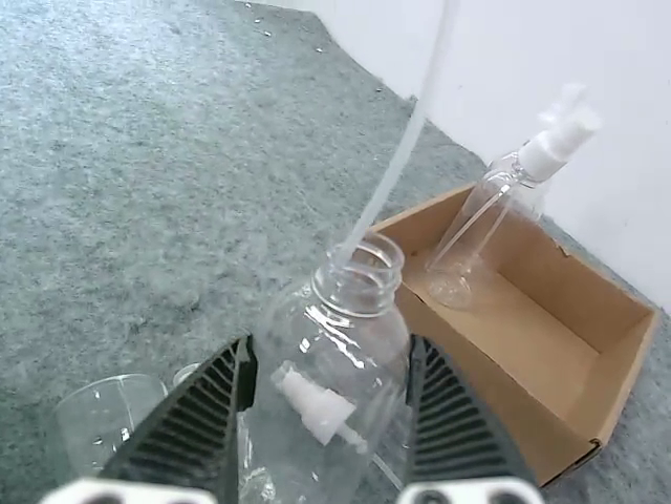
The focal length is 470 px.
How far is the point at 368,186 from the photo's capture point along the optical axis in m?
0.40

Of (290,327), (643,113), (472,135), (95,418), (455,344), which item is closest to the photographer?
(290,327)

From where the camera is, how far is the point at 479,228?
11.79 inches

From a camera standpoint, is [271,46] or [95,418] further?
[271,46]

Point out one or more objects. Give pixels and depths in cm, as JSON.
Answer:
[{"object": "upright bottle", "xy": [346, 305], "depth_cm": 11.9}]

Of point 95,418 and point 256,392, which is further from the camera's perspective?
point 95,418

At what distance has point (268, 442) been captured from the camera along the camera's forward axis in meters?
0.13

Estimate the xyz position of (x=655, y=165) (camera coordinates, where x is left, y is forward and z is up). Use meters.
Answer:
(-0.255, 0.389, 0.072)

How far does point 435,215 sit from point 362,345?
8.63 inches

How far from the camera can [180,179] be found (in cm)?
31.8

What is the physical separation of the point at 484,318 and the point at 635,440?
0.372ft

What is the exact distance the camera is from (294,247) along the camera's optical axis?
309mm

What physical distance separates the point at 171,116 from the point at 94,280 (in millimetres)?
178

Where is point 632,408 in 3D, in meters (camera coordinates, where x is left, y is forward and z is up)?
(-0.187, 0.308, -0.101)

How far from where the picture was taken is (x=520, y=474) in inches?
3.13

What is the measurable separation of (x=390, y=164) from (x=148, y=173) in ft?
0.71

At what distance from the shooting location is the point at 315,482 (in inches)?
5.50

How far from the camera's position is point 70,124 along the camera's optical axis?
31.9cm
